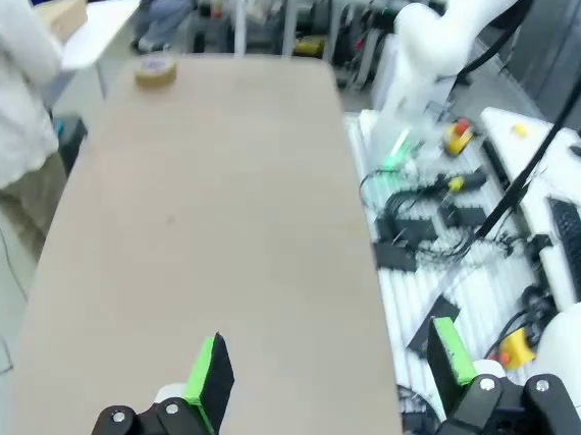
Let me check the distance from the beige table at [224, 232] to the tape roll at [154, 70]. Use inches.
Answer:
19.5 in
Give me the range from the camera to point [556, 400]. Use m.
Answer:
0.069 m
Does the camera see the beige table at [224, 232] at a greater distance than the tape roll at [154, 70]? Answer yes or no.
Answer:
No
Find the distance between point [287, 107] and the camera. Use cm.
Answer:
85.6 cm
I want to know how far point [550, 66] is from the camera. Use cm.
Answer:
265.8 cm
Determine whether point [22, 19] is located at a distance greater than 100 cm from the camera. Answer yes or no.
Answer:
No
